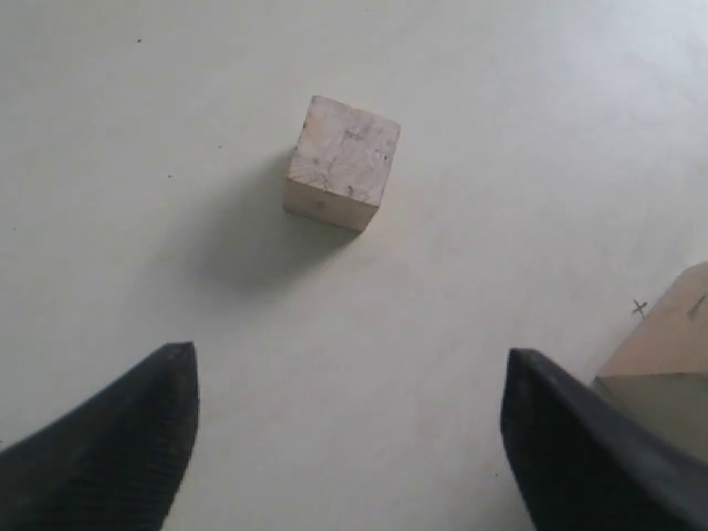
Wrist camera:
Please report the distance between the lens and the small greyish-beige cube.
[A] 216 millimetres [B] 114 millimetres [C] 407 millimetres
[A] 216 millimetres
For alignment with the small greyish-beige cube, how should the TCP move across and up or down in its own frame?
[A] left 6 millimetres, down 24 millimetres [B] left 6 millimetres, up 24 millimetres
[B] left 6 millimetres, up 24 millimetres
